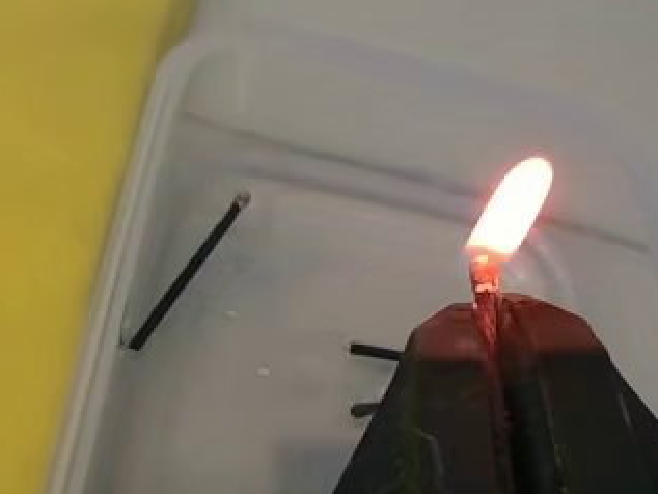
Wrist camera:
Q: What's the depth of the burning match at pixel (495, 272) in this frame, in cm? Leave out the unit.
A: 10.7
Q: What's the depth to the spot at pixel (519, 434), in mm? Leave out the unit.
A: 72
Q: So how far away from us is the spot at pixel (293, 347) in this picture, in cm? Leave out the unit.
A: 22.1
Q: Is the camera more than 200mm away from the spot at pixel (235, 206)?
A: yes
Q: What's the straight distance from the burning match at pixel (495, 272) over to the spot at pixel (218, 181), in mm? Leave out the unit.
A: 154
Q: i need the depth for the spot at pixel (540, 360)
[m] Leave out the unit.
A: 0.077
